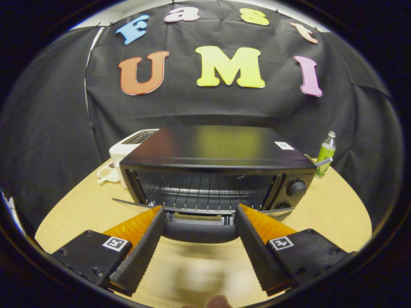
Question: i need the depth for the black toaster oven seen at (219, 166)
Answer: 20.6cm.

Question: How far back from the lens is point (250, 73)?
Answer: 61.6cm.

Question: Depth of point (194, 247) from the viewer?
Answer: 23.5cm.

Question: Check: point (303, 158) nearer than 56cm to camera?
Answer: Yep.

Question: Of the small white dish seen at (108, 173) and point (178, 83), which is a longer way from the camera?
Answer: Point (178, 83).

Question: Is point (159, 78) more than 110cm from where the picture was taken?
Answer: Nope.

